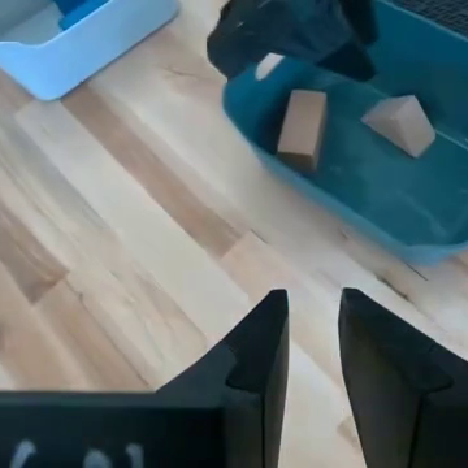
Question: A point further along the ray from the cuboid past the wedge lies on which side of the wedge, right or left?
Answer: right

Question: From the camera's perspective, should a hand pushing the wedge sideways away from the gripper start on its right or left side?
Answer: left

Question: To shove the cuboid toward the middle of the image, which side of it do you press on, right or left?
Answer: right

